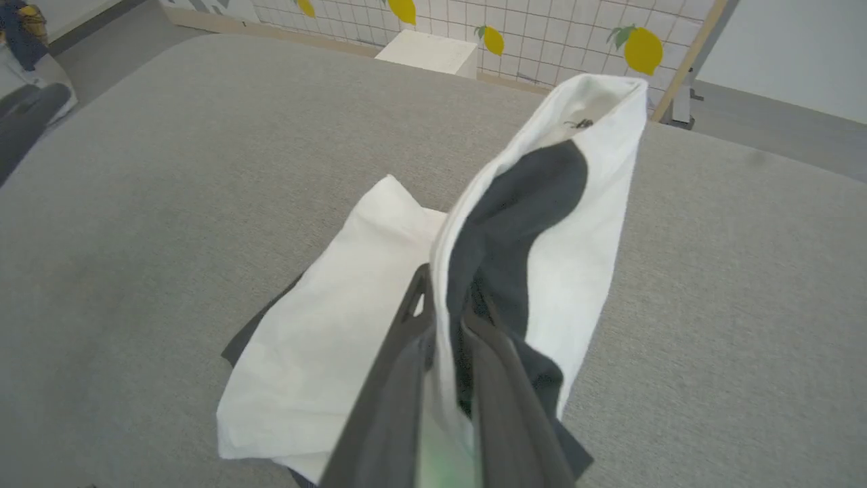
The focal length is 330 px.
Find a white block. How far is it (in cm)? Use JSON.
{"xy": [420, 49], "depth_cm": 85.9}
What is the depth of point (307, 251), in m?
0.27
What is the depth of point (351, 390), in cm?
19.2
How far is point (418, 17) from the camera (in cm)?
87.2
